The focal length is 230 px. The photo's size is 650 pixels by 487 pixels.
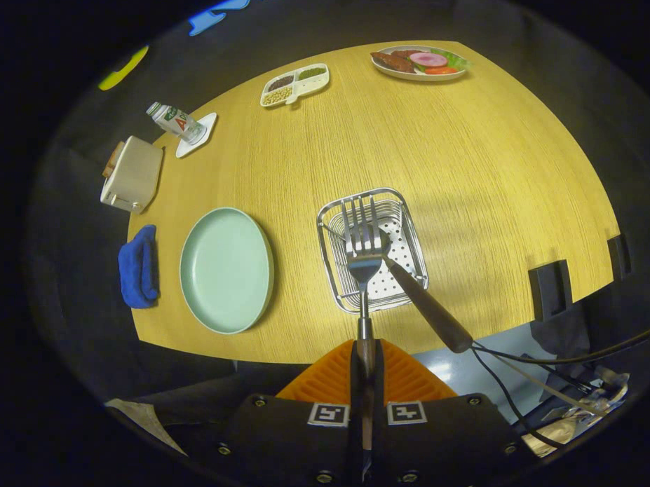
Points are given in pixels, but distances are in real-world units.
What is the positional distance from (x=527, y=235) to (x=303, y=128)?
40.8cm

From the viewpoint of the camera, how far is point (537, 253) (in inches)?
7.73

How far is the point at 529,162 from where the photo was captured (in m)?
0.21

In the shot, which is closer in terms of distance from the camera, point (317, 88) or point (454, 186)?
point (454, 186)

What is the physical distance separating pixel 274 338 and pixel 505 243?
35.2 centimetres

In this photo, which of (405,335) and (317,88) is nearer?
(405,335)

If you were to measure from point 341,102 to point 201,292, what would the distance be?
18.21 inches

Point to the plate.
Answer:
(226, 270)

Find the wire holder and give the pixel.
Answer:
[334, 272]

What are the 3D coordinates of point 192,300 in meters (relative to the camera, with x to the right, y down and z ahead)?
(-0.237, 0.107, 0.331)

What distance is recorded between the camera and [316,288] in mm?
291

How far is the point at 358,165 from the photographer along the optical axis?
1.001 feet

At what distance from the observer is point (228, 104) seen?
1.579 ft

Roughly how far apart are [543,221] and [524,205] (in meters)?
0.04

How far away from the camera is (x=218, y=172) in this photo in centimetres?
40.4

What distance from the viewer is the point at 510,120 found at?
23.1cm

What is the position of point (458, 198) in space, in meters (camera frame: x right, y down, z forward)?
(0.169, -0.069, 0.249)

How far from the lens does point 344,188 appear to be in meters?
0.30

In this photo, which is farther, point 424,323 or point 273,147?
point 273,147
